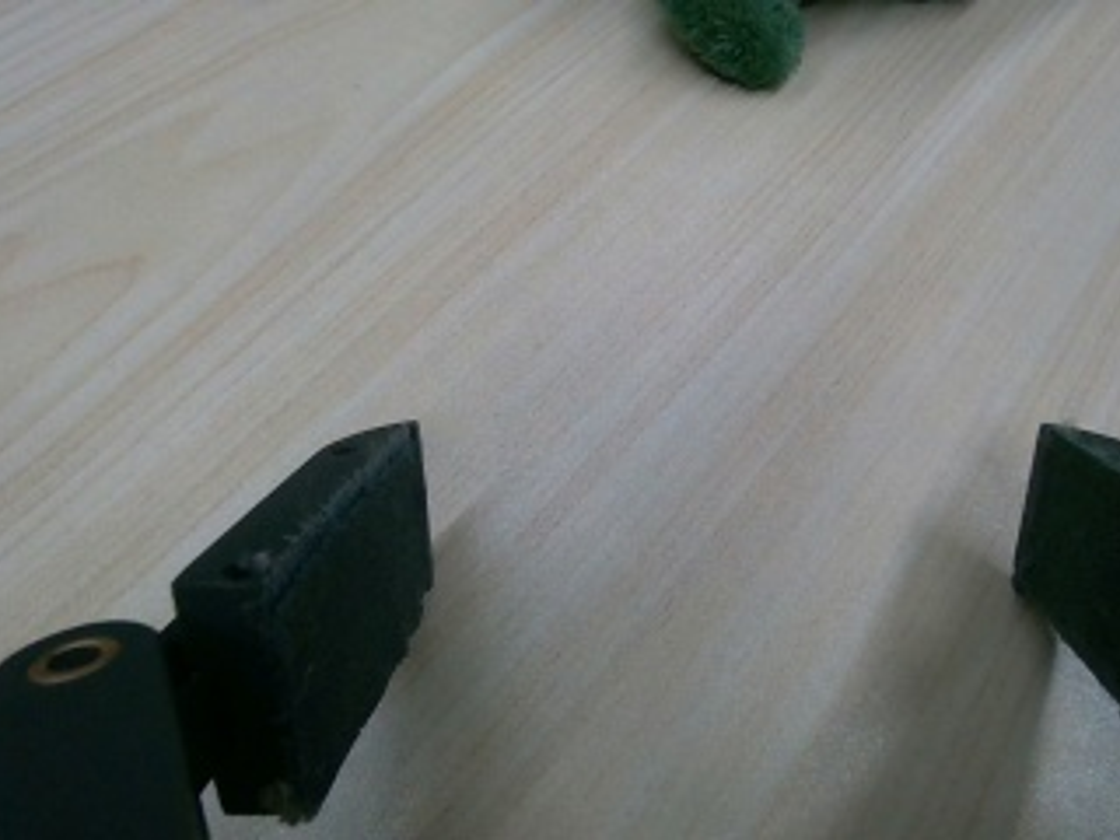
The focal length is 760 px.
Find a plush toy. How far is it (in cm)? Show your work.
Position in the image: (764, 47)
Opposite edges: (684, 45), (803, 45)
Span in pixels = 803 - 684 = 119 px
True span ≈ 2.3 cm
Distance from the camera = focal length * true span / span in pixels = 760 * 2.3 / 119 = 14.7 cm
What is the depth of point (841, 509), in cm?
10.9
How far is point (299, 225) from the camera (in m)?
0.133
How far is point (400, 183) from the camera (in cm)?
13.8
